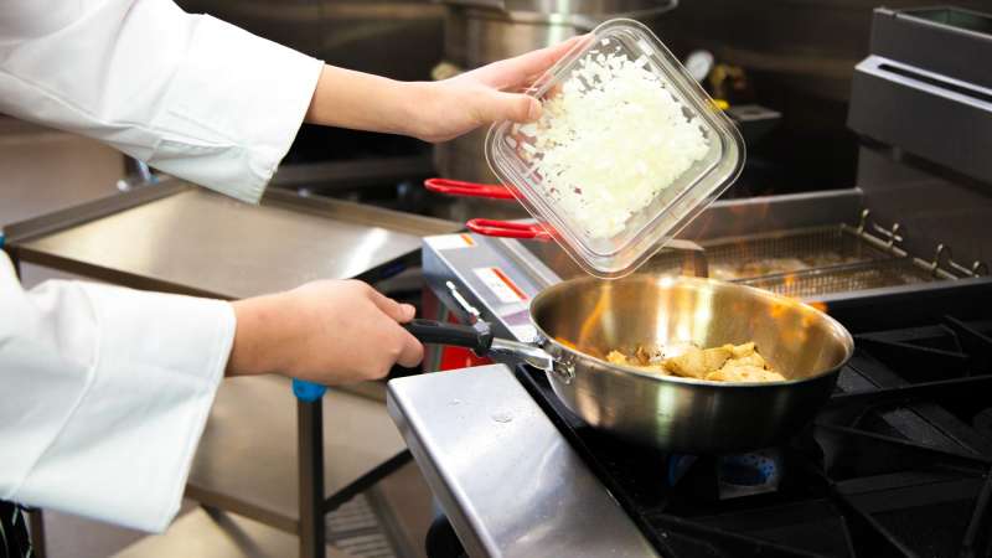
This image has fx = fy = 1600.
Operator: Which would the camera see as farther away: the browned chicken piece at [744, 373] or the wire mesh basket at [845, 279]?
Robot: wire mesh basket
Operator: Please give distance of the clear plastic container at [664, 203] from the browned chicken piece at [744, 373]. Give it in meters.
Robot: 0.2
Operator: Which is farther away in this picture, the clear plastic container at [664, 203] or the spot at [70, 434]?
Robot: clear plastic container at [664, 203]
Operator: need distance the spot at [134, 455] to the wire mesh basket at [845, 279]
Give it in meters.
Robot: 0.7
